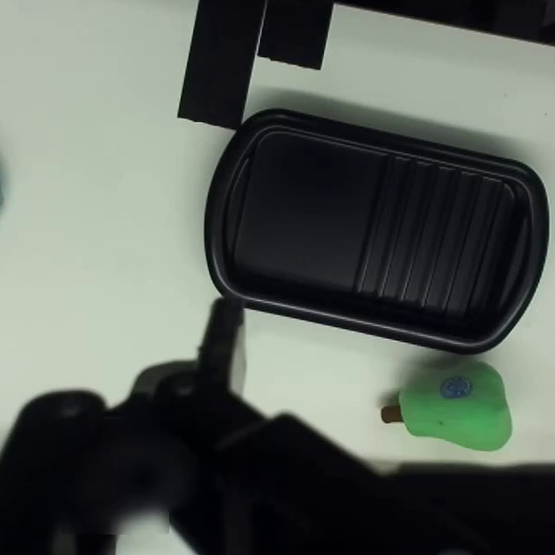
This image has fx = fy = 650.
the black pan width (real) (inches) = 6.2
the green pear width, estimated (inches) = 3.3
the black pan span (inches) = 10.4
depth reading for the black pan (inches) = 20.7
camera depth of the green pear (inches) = 19.3
